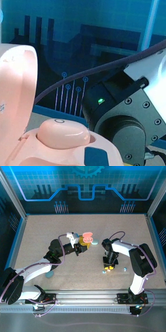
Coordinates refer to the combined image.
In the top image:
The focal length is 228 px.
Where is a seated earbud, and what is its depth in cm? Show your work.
Position in the image: (61, 131)
Edge pixels: (37, 134), (90, 134)
Size in pixels = 90 - 37 = 53 px
True size: about 2.0 cm
Distance = focal length * true size / size in pixels = 228 * 2.0 / 53 = 8.6 cm
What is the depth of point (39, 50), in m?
0.756
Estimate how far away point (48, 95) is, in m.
0.798
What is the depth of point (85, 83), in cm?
72.8
